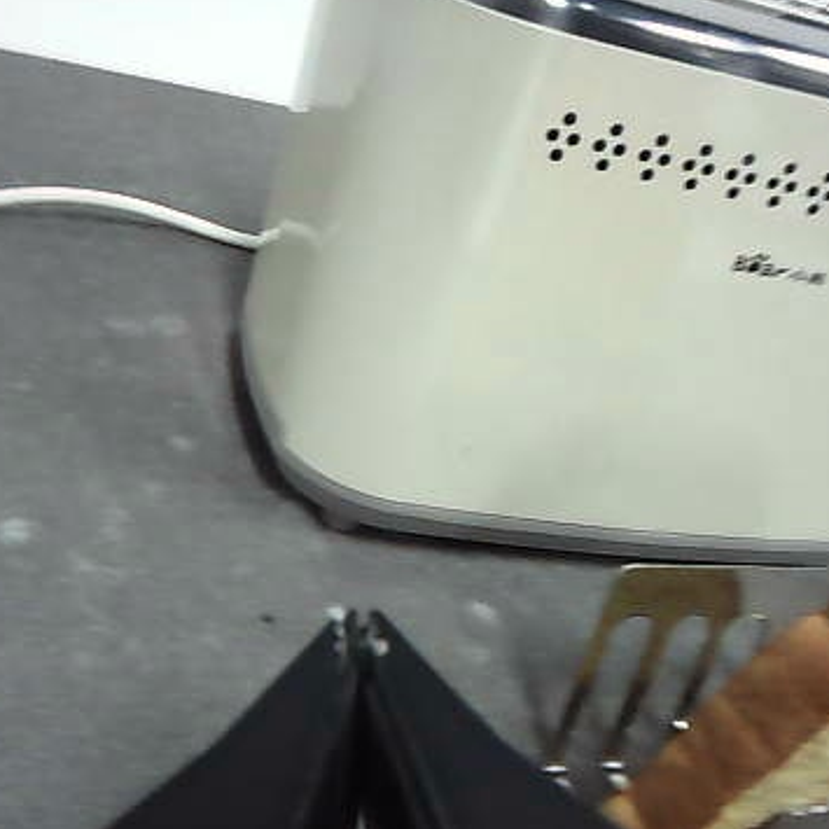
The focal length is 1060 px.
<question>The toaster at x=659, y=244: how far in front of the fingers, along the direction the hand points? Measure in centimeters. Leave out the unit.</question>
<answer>18.9</answer>
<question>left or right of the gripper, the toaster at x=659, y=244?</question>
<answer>right</answer>
